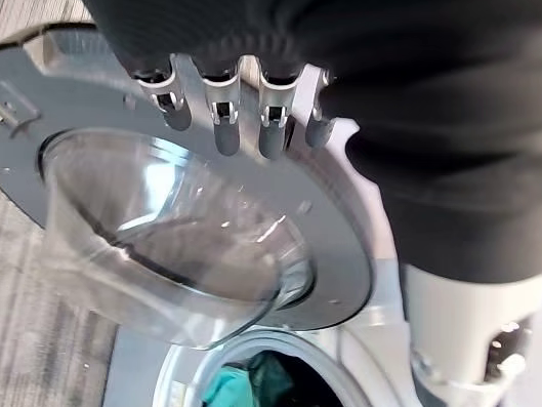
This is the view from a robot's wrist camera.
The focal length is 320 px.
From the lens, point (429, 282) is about 7.6 centimetres away.
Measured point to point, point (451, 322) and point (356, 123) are 5.3 centimetres apart.
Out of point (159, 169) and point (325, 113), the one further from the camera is point (159, 169).
